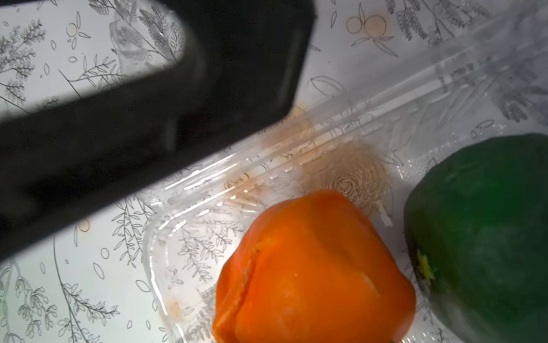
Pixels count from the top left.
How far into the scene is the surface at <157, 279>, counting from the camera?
16.9 cm.
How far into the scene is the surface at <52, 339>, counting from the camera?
18.6 cm.
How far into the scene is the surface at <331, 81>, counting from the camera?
15.2 cm.
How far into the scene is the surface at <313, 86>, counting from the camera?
15.4 cm.
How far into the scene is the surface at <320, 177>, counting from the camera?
14.8 cm.
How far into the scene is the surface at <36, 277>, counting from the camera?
19.3 cm.
